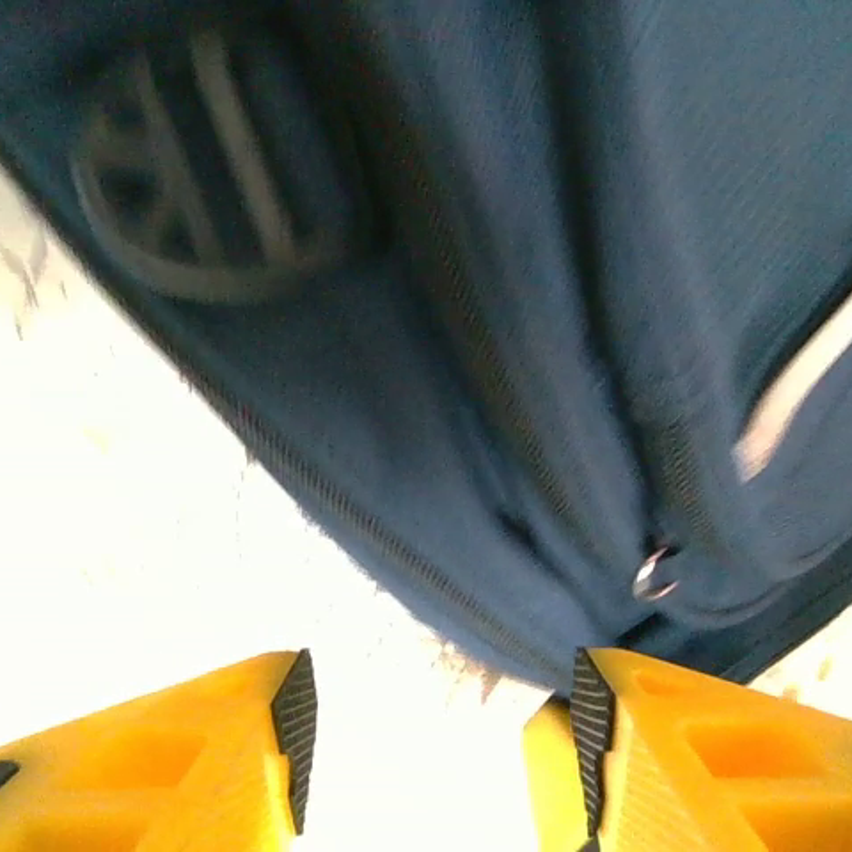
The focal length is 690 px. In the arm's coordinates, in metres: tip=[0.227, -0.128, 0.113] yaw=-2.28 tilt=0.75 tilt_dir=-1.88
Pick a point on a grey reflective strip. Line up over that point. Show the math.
Grey reflective strip: pixel (780, 403)
Going straight down, the gripper lands at: (180, 515)
Gap right in the picture ≈ 0.081 m
Gap up in the picture ≈ 0.030 m
Picture right, in the arm's axes = (cos(yaw), sin(yaw)) = (cos(-2.28), sin(-2.28)) = (-0.651, -0.759)
Picture up, in the arm's axes = (-sin(yaw), cos(yaw)) = (0.759, -0.651)
Move = gap right × picture right + gap up × picture up = 0.081 × (-0.651, -0.759) + 0.030 × (0.759, -0.651) = (-0.030, -0.081) m
Target = tip + move = (0.227, -0.128) + (-0.030, -0.081) = (0.197, -0.209) m
Length of the move = √((-0.030)² + (-0.081)²) = 0.086 m
Lined up before moving (within 0.02 m)? 0.086 ≥ 0.02, so no
